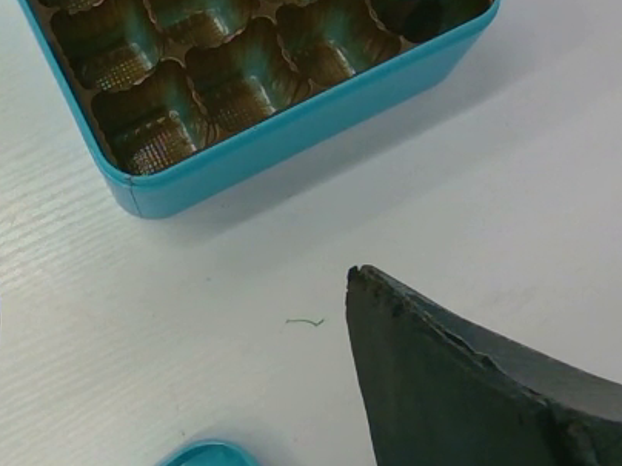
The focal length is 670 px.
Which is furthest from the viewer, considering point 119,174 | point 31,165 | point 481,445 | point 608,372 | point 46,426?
point 608,372

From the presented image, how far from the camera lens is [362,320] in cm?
14.2

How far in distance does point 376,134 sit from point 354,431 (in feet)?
0.45

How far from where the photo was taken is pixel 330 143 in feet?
1.06

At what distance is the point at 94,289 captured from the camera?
0.29 m

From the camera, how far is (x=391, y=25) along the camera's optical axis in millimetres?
306

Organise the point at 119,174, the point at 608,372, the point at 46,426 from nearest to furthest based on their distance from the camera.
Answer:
the point at 119,174 → the point at 46,426 → the point at 608,372

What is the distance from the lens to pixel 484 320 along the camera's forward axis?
31.8 centimetres

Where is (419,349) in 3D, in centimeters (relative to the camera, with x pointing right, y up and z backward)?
(1.6, -1.8, -10.9)

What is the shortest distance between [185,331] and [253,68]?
0.12 metres

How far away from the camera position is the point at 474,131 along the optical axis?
337 millimetres

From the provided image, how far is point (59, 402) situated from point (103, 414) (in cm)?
2.0

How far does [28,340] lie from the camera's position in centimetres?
28.1

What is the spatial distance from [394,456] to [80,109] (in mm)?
186

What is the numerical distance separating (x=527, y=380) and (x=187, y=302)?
0.22 meters

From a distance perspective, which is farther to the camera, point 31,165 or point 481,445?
point 31,165

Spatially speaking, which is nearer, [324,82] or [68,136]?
[68,136]

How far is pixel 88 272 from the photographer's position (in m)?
0.29

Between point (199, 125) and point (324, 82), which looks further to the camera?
point (324, 82)

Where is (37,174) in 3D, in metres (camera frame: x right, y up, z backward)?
(-0.129, 0.027, -0.297)

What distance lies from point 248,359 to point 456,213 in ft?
0.39

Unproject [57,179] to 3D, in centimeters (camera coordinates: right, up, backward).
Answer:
(-11.9, 2.5, -29.8)

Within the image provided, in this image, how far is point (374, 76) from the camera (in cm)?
27.6
